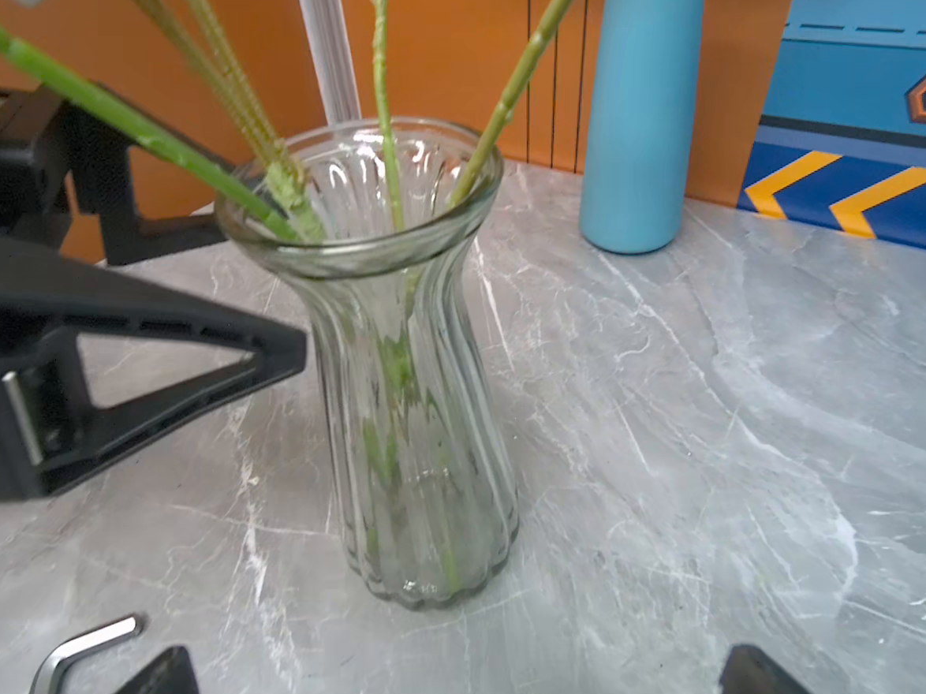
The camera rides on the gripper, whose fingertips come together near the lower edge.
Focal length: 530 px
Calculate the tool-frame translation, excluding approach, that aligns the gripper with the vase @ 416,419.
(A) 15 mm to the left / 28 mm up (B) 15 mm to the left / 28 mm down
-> B
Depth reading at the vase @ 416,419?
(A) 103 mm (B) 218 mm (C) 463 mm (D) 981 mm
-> B
